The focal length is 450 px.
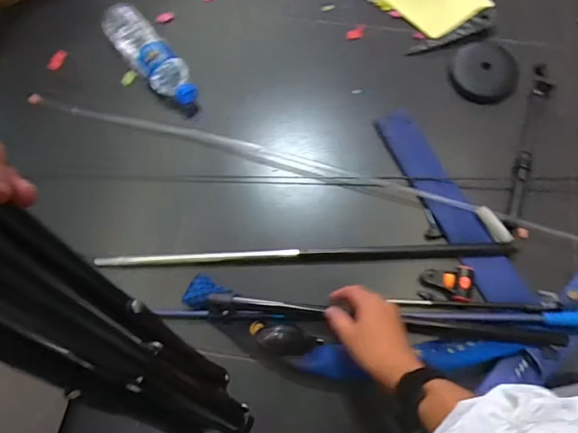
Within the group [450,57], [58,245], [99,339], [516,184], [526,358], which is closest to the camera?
[58,245]

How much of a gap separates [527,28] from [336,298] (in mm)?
614

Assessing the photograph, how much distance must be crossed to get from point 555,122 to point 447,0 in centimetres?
28.0

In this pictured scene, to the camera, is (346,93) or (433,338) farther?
(346,93)

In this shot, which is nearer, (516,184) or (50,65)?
(516,184)

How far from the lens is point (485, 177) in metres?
0.725

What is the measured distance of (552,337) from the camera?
1.941ft

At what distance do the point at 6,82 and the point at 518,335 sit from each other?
862mm

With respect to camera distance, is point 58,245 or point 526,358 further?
point 526,358

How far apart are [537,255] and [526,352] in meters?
0.190

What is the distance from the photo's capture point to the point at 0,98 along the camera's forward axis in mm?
699

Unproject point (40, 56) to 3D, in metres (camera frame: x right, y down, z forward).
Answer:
(-0.424, -0.274, 0.772)

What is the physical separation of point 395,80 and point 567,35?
32.9cm

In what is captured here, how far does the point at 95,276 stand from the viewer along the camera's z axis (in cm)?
22.5

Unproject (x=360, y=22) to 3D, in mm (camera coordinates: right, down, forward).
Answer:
(125, -340, 786)

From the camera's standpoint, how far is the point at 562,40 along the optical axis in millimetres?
793

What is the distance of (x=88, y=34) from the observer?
0.827m

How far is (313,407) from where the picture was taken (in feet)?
1.992

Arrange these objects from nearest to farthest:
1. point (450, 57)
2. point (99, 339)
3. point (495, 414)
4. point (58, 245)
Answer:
point (58, 245) → point (99, 339) → point (495, 414) → point (450, 57)

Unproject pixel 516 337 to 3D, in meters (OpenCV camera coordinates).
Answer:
(0.311, 0.165, 0.603)

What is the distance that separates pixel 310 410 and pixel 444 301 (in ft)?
0.788

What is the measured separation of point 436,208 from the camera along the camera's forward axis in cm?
67.5

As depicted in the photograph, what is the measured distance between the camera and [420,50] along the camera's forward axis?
29.67 inches
